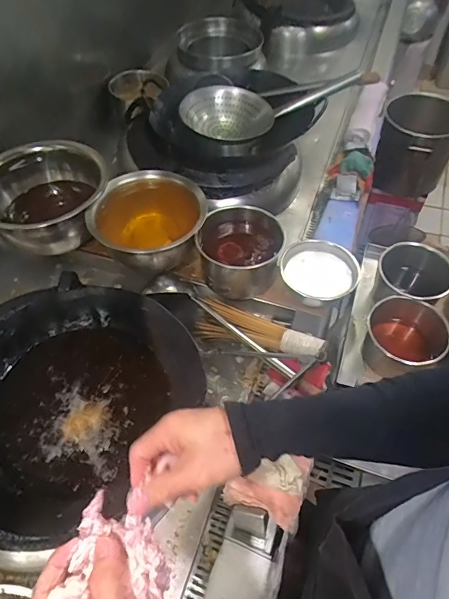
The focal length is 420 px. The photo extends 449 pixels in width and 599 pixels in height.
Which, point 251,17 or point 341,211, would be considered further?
point 251,17

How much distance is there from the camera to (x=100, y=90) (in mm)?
1327

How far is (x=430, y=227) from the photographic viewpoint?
1.875m

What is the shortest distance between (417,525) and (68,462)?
0.564 m

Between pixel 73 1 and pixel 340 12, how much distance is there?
1.042 metres

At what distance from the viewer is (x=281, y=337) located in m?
0.851

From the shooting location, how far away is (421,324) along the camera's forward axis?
860 mm

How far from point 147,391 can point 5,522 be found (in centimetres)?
28.7

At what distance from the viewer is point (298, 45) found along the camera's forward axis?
5.936 ft

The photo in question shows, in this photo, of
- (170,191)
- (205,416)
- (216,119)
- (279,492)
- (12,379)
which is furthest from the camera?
(216,119)

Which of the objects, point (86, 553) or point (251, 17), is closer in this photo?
point (86, 553)

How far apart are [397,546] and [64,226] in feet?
2.975

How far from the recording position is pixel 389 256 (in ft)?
3.094

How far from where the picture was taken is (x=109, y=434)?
2.419ft

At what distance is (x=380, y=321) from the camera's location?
91.9cm

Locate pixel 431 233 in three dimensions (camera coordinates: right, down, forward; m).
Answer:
(0.928, -0.295, 1.886)

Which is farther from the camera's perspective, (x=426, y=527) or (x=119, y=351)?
(x=119, y=351)

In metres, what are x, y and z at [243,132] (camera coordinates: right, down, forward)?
(0.054, -0.473, 1.196)

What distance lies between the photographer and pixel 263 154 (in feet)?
3.672

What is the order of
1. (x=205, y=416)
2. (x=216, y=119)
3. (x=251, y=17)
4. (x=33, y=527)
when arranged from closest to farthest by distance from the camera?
(x=205, y=416) < (x=33, y=527) < (x=216, y=119) < (x=251, y=17)

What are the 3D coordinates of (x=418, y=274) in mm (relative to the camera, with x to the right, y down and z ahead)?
(442, -56, 961)

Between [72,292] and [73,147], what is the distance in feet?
1.381

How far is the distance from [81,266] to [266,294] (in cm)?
48.1
